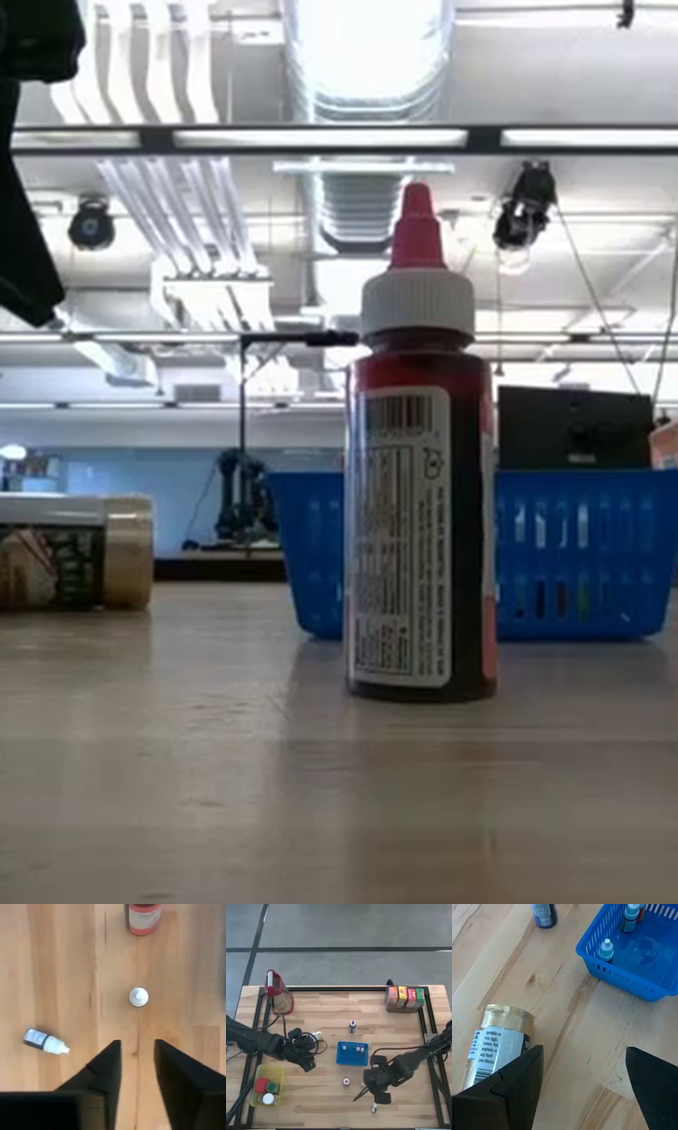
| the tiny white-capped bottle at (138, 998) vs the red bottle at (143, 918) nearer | the red bottle |
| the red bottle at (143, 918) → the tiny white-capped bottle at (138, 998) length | 8.0 cm |
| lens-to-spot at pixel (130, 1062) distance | 22.9 cm |
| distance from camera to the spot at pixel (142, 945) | 21.9 cm |
